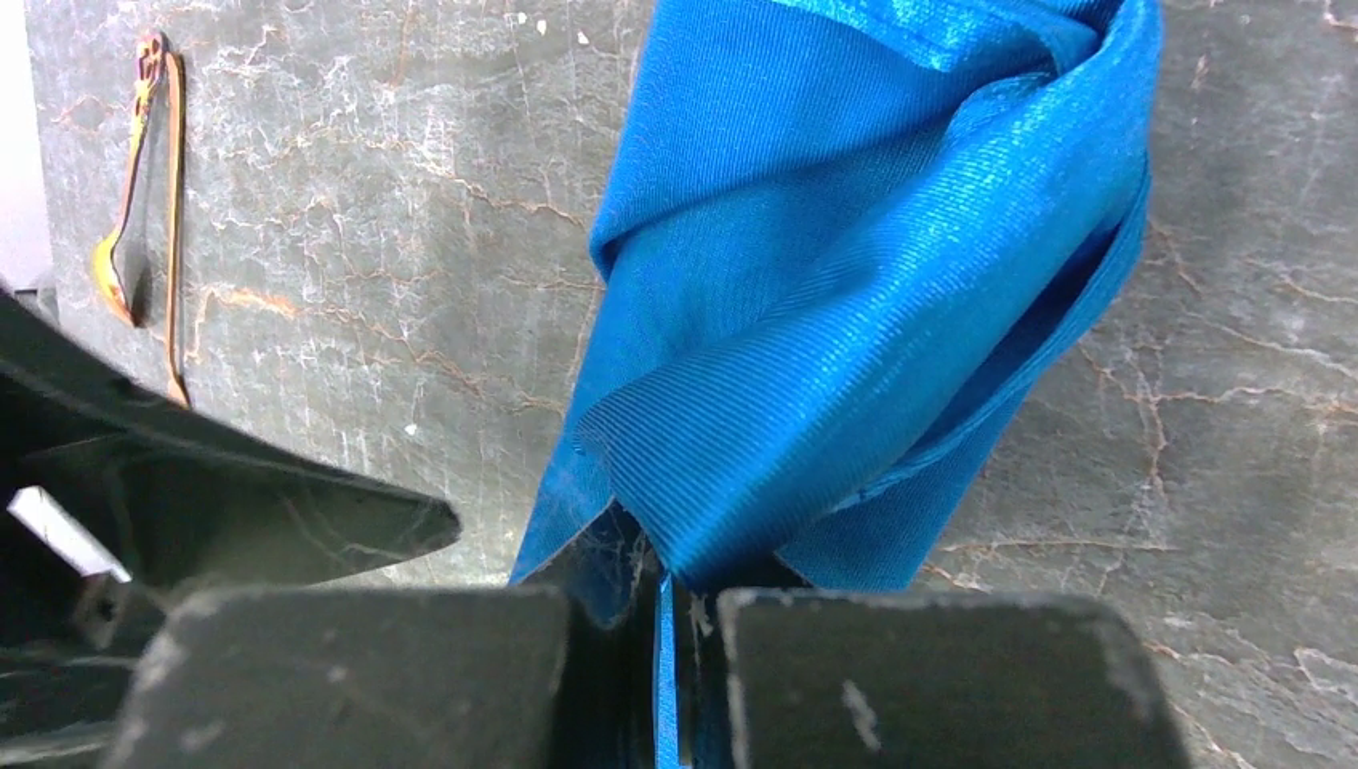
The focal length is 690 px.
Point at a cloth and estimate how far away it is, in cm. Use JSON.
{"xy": [846, 404], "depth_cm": 9.7}
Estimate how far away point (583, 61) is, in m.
0.16
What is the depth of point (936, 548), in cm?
13.1
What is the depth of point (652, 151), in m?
0.13
